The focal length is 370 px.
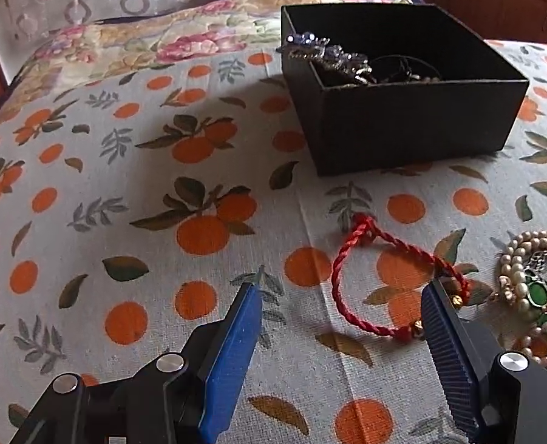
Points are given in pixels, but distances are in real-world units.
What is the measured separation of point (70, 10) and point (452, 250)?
2.152 m

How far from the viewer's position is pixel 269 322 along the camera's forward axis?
0.500 ft

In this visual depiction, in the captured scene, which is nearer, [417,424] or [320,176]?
[417,424]

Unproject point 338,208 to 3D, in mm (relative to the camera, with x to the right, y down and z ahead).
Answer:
(33, -7, 188)

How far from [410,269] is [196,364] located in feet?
0.374

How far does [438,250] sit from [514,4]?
1655 millimetres

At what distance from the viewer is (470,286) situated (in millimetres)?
153

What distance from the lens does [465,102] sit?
17.1cm

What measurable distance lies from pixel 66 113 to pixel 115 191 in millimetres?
125

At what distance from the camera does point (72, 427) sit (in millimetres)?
61

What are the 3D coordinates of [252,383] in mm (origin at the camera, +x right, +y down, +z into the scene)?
(-10, 62, 136)

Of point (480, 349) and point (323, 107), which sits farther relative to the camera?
point (323, 107)

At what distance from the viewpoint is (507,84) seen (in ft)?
0.539

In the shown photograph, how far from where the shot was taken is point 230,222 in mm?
188

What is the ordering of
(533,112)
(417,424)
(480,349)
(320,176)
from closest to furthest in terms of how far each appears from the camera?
1. (480,349)
2. (417,424)
3. (320,176)
4. (533,112)

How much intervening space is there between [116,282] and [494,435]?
0.164 meters

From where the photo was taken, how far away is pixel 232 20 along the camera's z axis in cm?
109.8

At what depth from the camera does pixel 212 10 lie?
114.5 centimetres

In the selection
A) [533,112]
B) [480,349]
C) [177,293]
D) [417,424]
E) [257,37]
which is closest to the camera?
[480,349]

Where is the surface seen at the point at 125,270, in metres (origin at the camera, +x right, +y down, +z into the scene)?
(-0.073, 0.024, 0.173)

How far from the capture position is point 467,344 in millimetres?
79

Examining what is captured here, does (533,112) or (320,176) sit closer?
(320,176)

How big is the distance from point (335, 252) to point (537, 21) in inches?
62.64
